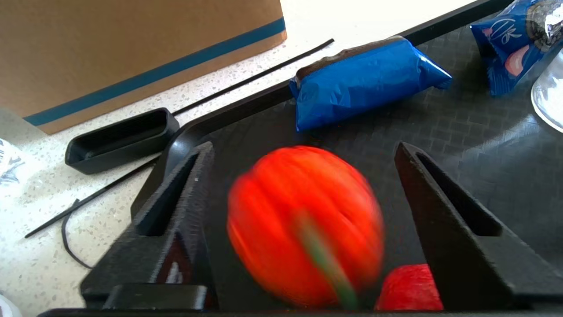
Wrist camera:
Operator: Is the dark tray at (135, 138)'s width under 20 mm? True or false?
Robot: false
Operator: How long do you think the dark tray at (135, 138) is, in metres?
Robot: approx. 0.10 m
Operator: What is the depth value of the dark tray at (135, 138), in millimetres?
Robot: approx. 275 mm
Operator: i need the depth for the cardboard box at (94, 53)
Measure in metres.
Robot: approx. 0.25 m
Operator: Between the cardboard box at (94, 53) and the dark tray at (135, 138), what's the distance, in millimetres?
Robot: approx. 81 mm
